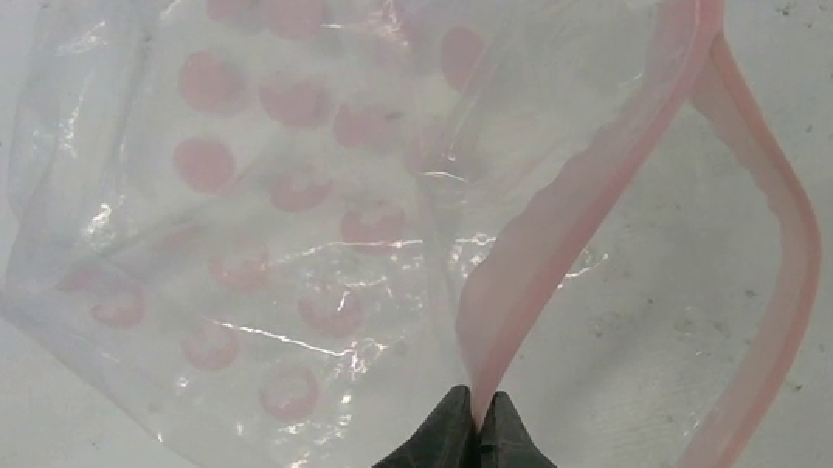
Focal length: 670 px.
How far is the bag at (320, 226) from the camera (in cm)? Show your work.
Real size ~ 39.0 cm
Edge pixels: (20, 217), (818, 241)
Size in the image = sqrt((818 - 20)**2 + (241 - 217)**2) = 798 px
Depth = focal length * real size / size in the image = 670 * 39.0 / 798 = 32.7 cm
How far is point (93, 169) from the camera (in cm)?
33.1
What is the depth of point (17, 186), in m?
0.336
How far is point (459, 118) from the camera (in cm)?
31.0
